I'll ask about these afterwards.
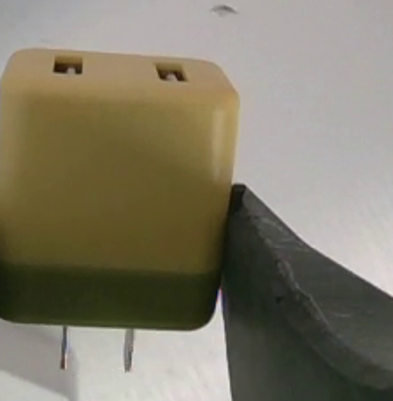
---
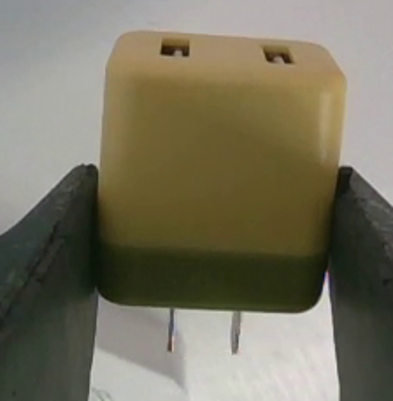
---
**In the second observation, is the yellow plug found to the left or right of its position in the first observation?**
right

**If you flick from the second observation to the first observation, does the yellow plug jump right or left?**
left

